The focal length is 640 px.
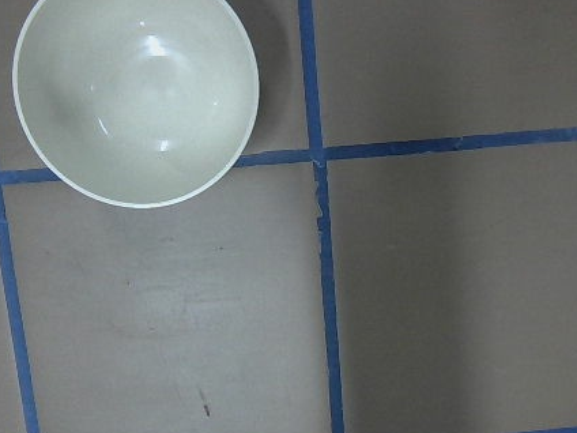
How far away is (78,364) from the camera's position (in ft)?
1.673

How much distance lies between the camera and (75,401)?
20.32 inches

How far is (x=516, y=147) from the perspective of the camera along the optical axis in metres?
0.466

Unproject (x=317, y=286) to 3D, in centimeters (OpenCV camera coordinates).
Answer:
(2.3, 5.4, 49.2)

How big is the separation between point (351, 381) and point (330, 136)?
0.196m

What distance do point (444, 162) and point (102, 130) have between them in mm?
251

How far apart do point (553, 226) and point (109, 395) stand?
0.373 meters

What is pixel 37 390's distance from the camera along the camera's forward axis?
51.5 centimetres

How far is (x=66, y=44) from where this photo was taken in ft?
1.419

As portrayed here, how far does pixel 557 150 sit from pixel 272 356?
269 mm

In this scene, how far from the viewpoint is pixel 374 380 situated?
0.506 meters

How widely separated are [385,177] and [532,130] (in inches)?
4.47

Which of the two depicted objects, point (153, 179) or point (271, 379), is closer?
point (153, 179)

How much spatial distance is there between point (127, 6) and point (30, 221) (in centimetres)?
17.6

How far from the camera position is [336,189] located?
47.7 centimetres

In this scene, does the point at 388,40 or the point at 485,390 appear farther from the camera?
the point at 485,390

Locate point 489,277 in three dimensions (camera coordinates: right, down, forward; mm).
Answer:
(156, 47, 487)

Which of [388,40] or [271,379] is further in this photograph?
[271,379]

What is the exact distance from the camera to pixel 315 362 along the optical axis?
0.505 m

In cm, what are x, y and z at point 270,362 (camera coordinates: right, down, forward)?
(-1.5, 11.7, 50.6)

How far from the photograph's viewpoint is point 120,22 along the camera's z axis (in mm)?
445
